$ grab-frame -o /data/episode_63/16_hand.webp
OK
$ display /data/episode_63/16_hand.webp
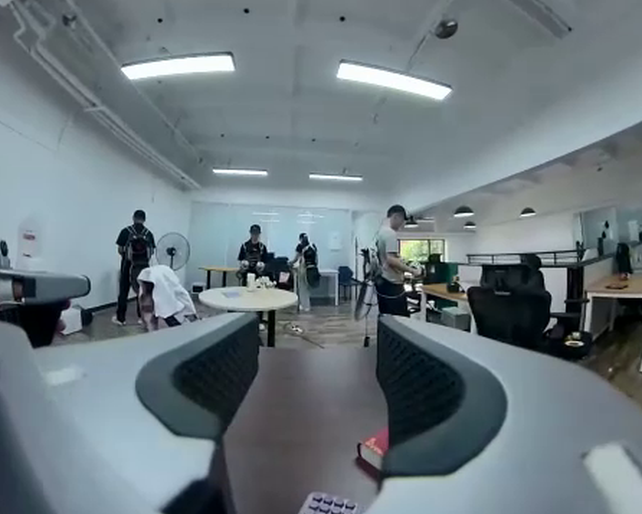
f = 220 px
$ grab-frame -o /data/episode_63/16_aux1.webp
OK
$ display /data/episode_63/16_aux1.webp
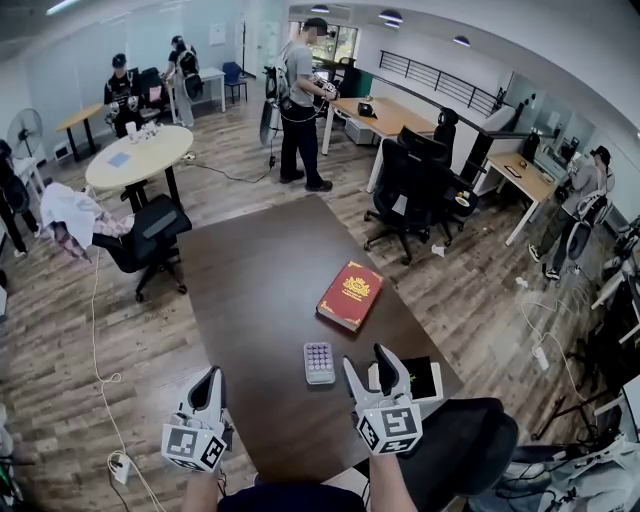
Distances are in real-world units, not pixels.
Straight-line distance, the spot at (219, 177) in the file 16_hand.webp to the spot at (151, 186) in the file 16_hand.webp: 6 feet.
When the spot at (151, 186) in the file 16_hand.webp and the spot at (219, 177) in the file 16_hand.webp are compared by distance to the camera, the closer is the spot at (151, 186) in the file 16_hand.webp.
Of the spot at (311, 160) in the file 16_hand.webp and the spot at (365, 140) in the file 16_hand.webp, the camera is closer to the spot at (365, 140) in the file 16_hand.webp.
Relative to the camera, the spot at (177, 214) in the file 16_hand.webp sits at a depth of 16 feet.
